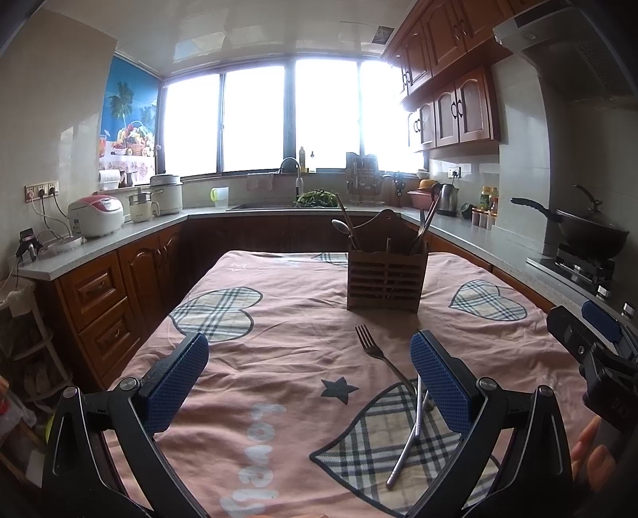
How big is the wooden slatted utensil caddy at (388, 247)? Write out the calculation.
Physical size ≈ 19.1 cm
Edge pixels: (385, 308), (390, 209)
Size in pixels = √((390 - 385)² + (308 - 209)²) = 99 px
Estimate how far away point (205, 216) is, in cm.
152.9
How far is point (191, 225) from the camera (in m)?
1.549
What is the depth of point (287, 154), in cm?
210.0
